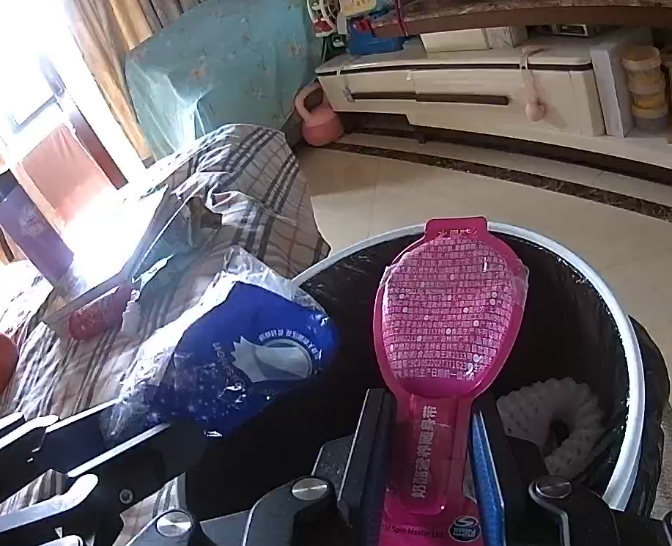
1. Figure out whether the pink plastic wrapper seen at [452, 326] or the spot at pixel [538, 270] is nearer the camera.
the pink plastic wrapper seen at [452, 326]
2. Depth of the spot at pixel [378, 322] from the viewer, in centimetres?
about 13.1 centimetres
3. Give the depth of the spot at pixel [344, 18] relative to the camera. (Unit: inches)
about 58.8 inches
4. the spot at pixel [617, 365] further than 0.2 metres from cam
no
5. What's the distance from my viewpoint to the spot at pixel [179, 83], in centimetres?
about 170.3 centimetres
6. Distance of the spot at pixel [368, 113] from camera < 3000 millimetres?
yes
